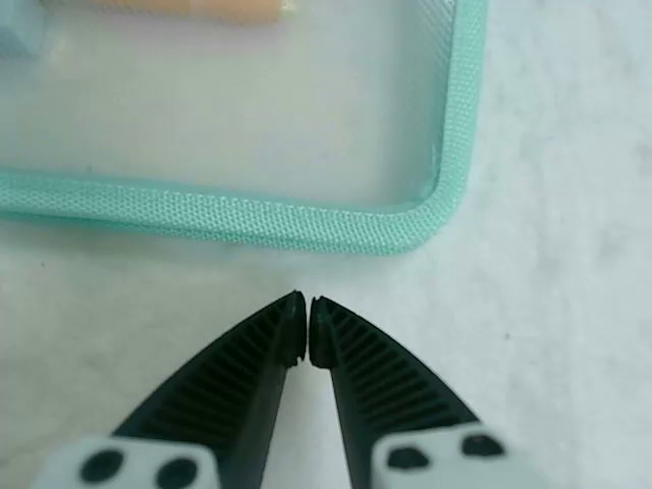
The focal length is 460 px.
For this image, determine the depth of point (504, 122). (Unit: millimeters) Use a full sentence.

Along the camera's viewing axis, point (504, 122) is 174 millimeters out.

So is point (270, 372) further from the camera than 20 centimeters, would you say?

no

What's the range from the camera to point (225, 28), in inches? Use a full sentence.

Looking through the camera, point (225, 28) is about 6.7 inches away.

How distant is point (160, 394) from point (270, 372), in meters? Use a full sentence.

The actual distance between point (270, 372) and point (160, 394) is close to 0.024 meters.

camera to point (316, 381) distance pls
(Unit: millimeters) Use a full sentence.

Point (316, 381) lies at roughly 156 millimeters from the camera.

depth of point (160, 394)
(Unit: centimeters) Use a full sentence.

The estimated depth of point (160, 394) from the camera is 9.3 centimeters.

